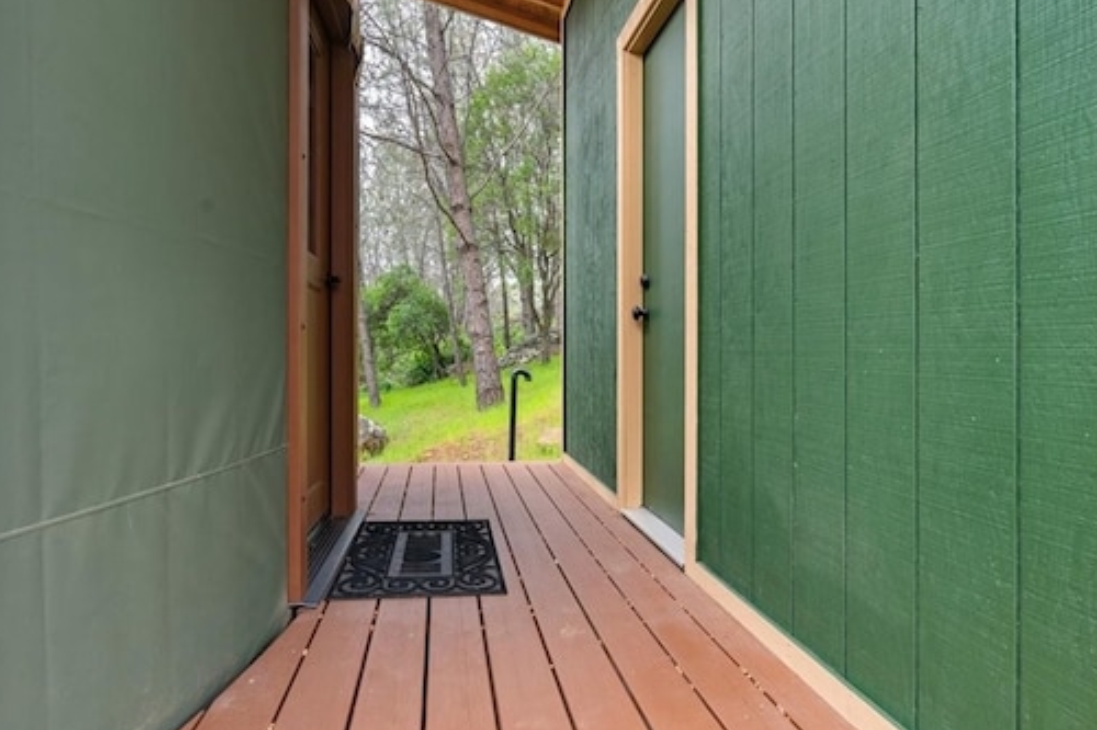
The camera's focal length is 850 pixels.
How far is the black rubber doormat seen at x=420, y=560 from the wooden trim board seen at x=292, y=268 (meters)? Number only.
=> 1.03
